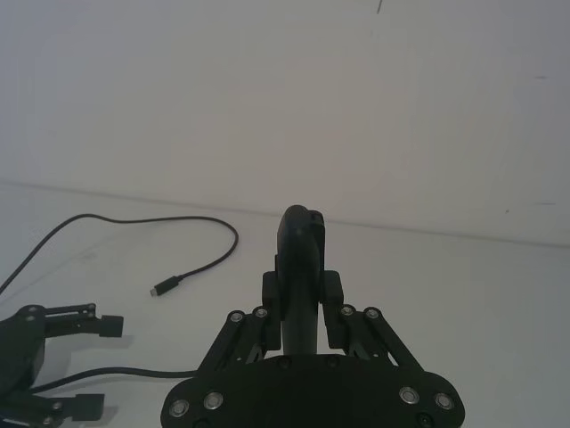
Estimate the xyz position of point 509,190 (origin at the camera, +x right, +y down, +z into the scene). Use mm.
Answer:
(357, -38, 555)

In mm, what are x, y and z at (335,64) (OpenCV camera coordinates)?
(72, -222, 518)

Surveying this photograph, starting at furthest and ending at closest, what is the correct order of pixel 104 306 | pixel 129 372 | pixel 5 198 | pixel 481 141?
pixel 5 198, pixel 481 141, pixel 104 306, pixel 129 372

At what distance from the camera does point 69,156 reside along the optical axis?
69.9 centimetres

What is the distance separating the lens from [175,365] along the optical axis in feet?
1.150

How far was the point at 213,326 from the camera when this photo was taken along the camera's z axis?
15.53 inches

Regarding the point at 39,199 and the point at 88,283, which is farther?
the point at 39,199

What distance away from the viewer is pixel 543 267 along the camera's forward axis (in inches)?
20.53

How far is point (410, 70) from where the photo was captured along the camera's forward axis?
1.650 feet

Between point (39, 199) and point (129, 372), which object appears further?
point (39, 199)

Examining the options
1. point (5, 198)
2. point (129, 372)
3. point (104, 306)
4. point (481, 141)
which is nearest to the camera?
point (129, 372)

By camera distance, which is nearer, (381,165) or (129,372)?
(129,372)

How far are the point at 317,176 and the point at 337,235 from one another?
112mm

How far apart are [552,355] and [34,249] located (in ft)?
2.229

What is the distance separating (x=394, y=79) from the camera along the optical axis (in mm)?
513

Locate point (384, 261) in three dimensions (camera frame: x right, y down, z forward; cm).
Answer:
(14.4, 7.1, 51.8)

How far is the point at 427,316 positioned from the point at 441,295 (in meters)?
0.051

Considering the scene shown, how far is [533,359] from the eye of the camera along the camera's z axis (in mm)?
375

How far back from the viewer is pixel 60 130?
675 millimetres

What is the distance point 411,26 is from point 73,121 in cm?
61.1

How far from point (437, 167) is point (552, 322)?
10.36 inches

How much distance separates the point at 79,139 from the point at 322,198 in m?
0.484

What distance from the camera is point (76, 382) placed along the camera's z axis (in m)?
0.328
